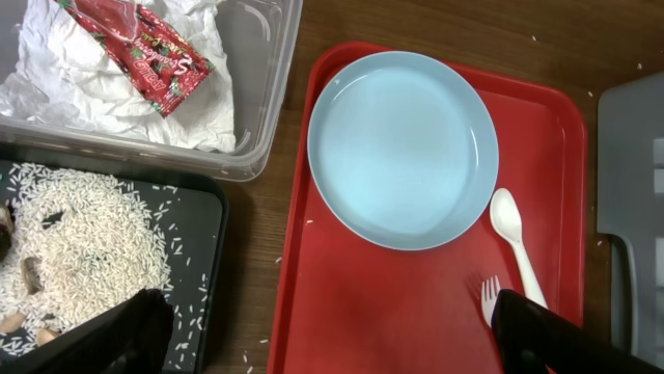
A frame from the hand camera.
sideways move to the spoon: 16.8 centimeters to the right
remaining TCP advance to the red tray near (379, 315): 15.2 centimeters
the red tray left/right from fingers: 4.2 centimeters to the right
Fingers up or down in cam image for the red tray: Down
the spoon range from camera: 32.9 centimeters
